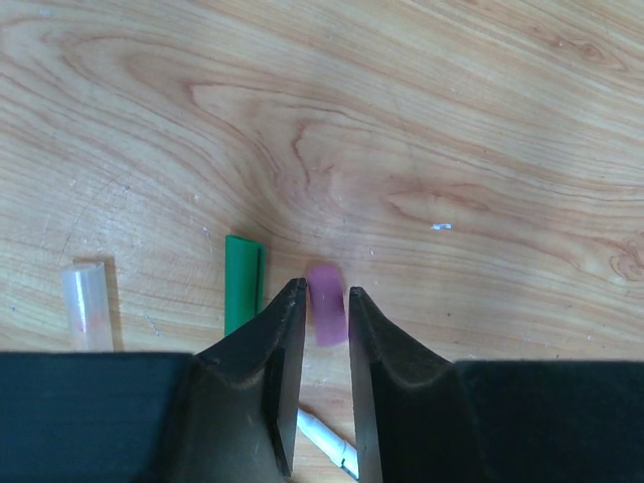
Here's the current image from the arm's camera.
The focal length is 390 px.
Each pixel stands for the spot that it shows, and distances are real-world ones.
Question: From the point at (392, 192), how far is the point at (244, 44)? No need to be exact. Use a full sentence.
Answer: The distance separating the point at (392, 192) and the point at (244, 44) is roughly 0.08 meters.

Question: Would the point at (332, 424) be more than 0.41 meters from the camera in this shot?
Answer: No

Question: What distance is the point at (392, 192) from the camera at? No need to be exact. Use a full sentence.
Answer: Judging by eye, the point at (392, 192) is 0.16 meters from the camera.

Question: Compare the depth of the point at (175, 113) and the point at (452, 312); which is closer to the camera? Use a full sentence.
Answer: In this photo, of the point at (175, 113) and the point at (452, 312), the one closer to the camera is the point at (175, 113).

